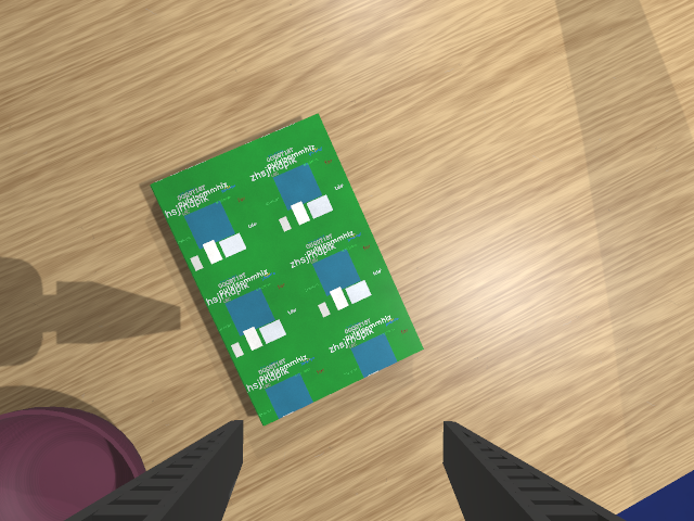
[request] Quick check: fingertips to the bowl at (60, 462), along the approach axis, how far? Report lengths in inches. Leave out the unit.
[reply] 7.1
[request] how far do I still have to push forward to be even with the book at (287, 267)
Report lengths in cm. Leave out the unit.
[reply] 17.5
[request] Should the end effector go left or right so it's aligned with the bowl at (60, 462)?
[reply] left
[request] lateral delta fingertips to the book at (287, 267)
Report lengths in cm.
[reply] left by 4.0
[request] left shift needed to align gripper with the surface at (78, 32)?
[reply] yes
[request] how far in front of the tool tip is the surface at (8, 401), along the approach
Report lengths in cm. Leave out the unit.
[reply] 18.2
